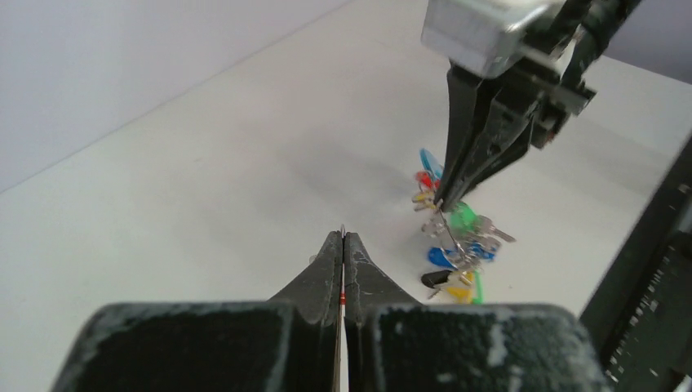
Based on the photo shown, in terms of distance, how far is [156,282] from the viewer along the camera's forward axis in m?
0.42

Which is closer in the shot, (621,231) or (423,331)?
(423,331)

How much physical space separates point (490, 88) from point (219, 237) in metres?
0.38

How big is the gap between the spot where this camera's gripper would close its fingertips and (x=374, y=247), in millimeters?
290

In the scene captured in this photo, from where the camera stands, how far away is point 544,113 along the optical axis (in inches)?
8.44

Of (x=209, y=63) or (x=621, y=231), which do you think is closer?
(x=621, y=231)

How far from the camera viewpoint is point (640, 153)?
49.8 centimetres

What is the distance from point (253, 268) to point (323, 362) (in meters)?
0.40

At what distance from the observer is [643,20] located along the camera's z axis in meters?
0.61

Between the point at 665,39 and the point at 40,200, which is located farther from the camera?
the point at 665,39

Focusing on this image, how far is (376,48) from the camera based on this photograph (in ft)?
2.28

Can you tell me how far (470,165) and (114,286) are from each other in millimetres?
431

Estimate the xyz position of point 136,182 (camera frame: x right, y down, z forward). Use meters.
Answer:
(-0.317, -0.025, 0.522)

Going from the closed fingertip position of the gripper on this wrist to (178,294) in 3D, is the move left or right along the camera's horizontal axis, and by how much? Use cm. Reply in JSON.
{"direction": "left", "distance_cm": 20.0}

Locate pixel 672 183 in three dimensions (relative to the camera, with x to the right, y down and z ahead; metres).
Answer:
(0.435, -0.021, 0.469)

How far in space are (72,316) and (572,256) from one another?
23.17 inches

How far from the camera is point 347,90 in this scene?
0.62m

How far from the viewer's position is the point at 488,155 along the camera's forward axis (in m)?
0.23

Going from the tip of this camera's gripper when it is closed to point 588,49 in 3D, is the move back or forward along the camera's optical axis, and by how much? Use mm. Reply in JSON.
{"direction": "forward", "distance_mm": 46}

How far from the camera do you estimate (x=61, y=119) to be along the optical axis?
1.735ft

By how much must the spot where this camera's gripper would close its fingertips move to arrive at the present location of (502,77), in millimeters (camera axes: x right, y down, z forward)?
(85, -83, 40)

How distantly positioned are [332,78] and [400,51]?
0.15 m

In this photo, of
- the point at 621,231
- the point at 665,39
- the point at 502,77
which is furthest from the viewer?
the point at 665,39

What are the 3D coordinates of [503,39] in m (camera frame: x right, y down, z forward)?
(0.060, -0.062, 0.136)

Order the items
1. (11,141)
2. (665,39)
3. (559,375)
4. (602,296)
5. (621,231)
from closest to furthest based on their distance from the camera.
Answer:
(559,375), (602,296), (621,231), (11,141), (665,39)

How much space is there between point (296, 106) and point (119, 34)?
28.2cm

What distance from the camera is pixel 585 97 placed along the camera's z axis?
176mm
